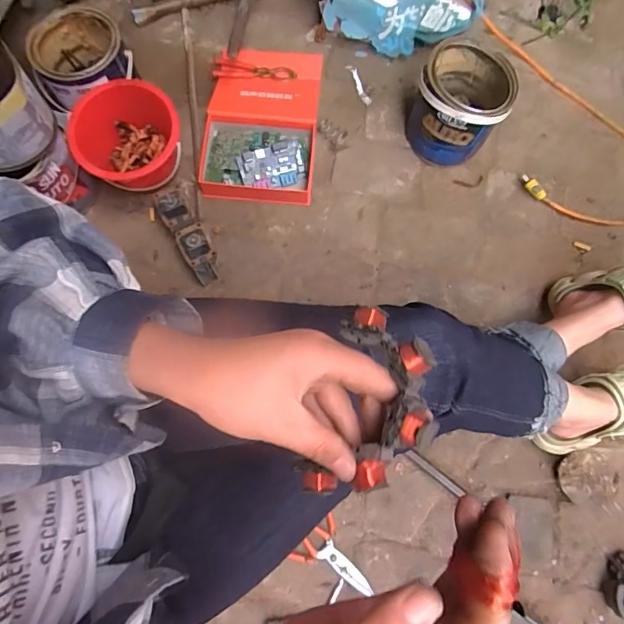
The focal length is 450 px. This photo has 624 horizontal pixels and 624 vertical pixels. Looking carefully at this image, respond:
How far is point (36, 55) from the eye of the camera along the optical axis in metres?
0.83

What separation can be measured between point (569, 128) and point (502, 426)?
2.184 feet

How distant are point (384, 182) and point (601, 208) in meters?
0.41

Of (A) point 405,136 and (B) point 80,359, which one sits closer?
(B) point 80,359

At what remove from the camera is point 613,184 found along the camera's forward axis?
859mm

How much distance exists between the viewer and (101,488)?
1.228ft

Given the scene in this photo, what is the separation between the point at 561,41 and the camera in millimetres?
947

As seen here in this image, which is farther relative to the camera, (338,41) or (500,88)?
(338,41)

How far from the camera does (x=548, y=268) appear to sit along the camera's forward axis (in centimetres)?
83.0

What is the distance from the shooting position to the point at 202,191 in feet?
2.85

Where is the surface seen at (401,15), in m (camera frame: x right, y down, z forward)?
(0.173, -0.570, 0.875)

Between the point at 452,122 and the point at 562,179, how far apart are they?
10.60 inches

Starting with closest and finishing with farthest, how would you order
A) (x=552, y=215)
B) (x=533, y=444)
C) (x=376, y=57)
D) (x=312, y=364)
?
(x=312, y=364), (x=533, y=444), (x=552, y=215), (x=376, y=57)

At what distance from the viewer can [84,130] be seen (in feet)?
2.75

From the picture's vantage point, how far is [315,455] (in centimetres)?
26.5

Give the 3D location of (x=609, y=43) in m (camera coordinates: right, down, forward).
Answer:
(0.612, -0.552, 0.935)

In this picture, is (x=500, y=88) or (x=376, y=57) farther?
(x=376, y=57)

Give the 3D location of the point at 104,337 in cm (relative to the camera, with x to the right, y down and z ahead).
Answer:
(-12.5, 1.5, 27.3)

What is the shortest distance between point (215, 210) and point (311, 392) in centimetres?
66.8

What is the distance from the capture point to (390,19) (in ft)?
2.89

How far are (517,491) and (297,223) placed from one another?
0.60m

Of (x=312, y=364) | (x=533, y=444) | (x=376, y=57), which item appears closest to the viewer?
(x=312, y=364)

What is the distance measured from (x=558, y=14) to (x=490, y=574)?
3.765ft
